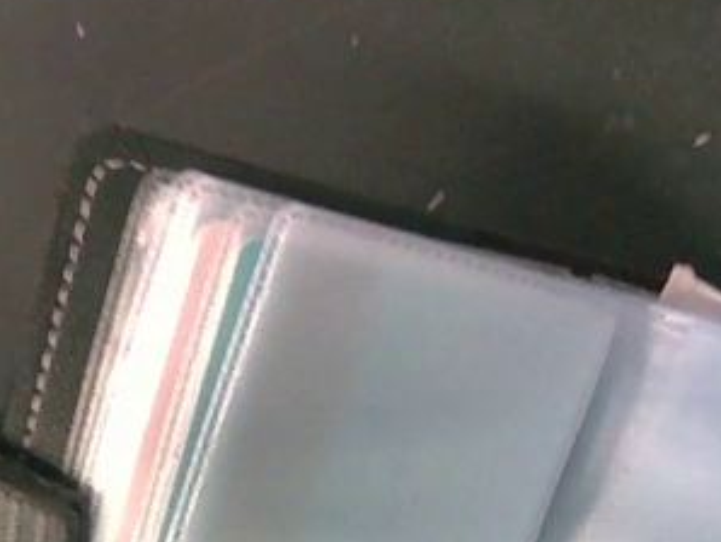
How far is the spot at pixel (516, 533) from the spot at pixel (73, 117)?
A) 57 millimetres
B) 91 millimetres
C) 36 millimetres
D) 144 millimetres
D) 144 millimetres
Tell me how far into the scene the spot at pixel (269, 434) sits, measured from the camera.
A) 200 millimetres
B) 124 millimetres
B) 124 millimetres
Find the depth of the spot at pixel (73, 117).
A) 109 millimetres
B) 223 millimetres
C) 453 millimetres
B) 223 millimetres
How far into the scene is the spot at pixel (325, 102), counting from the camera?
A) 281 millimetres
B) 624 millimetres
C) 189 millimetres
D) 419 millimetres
C) 189 millimetres
